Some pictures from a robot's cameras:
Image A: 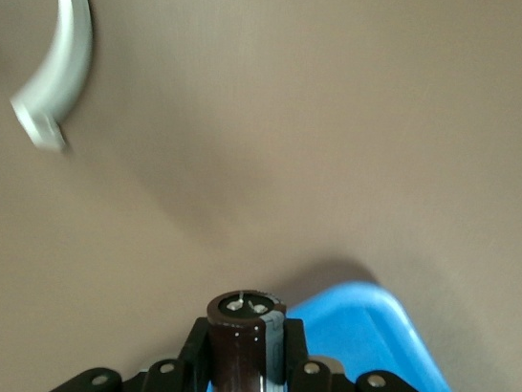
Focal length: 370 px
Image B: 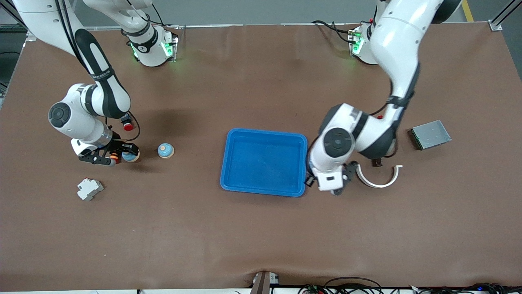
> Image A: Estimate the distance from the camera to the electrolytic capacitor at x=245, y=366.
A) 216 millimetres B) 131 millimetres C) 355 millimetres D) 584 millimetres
B) 131 millimetres
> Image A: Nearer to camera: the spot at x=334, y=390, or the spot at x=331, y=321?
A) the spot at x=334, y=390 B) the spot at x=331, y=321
A) the spot at x=334, y=390
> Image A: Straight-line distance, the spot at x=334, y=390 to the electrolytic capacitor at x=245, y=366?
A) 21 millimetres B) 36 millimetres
B) 36 millimetres
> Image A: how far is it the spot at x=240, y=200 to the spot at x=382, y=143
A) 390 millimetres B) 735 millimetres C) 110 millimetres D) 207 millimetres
C) 110 millimetres
